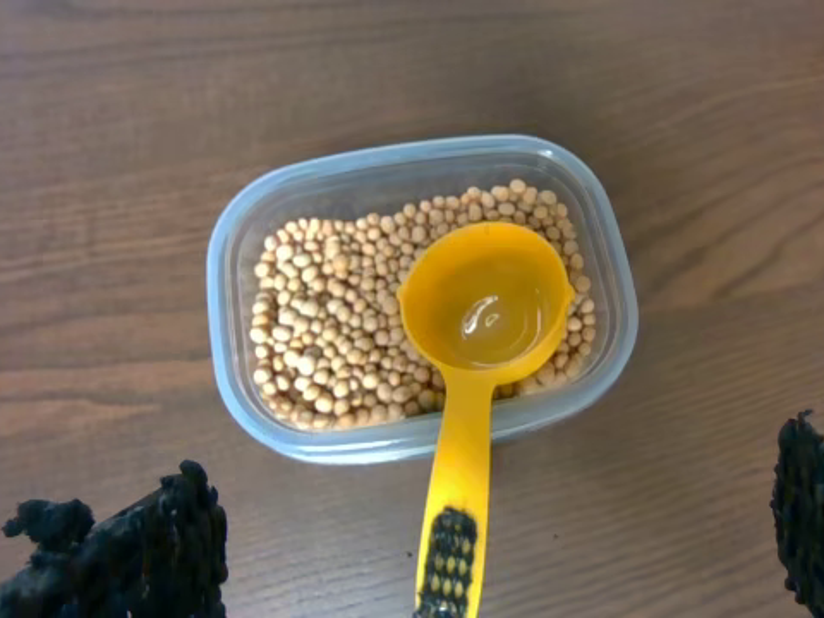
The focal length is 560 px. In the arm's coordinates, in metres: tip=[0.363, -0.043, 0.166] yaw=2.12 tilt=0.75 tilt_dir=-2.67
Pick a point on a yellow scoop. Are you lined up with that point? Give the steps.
Yellow scoop: at (484, 292)
Spot straight below the gripper: (456, 501)
Gap right in the picture ≈ 0.011 m
Gap up in the picture ≈ 0.083 m
Picture right, in the arm's axes = (cos(yaw), sin(yaw)) = (cos(2.12), sin(2.12)) = (-0.522, 0.853)
Picture up, in the arm's axes = (-sin(yaw), cos(yaw)) = (-0.853, -0.522)
Move = gap right * picture right + gap up * picture up = 0.011 * (-0.522, 0.853) + 0.083 * (-0.853, -0.522) = (-0.077, -0.034) m
Goal = tip + move = (0.363, -0.043) + (-0.077, -0.034) = (0.286, -0.077) m
Length of the move = sqrt((-0.077)^2 + (-0.034)^2) = 0.084 m
Lined up (within 0.02 m)? 0.084 >= 0.02, so no
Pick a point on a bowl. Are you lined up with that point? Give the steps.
Bowl: at (347, 186)
Spot straight below the gripper: (456, 501)
Gap right in the picture ≈ -0.048 m
Gap up in the picture ≈ 0.123 m
Picture right, in the arm's axes = (cos(yaw), sin(yaw)) = (cos(2.12), sin(2.12)) = (-0.522, 0.853)
Picture up, in the arm's axes = (-sin(yaw), cos(yaw)) = (-0.853, -0.522)
Move = gap right * picture right + gap up * picture up = -0.048 * (-0.522, 0.853) + 0.123 * (-0.853, -0.522) = (-0.080, -0.105) m
Goal = tip + move = (0.363, -0.043) + (-0.080, -0.105) = (0.283, -0.148) m
Length of the move = sqrt((-0.080)^2 + (-0.105)^2) = 0.132 m
Lined up (within 0.02 m)? 0.132 >= 0.02, so no
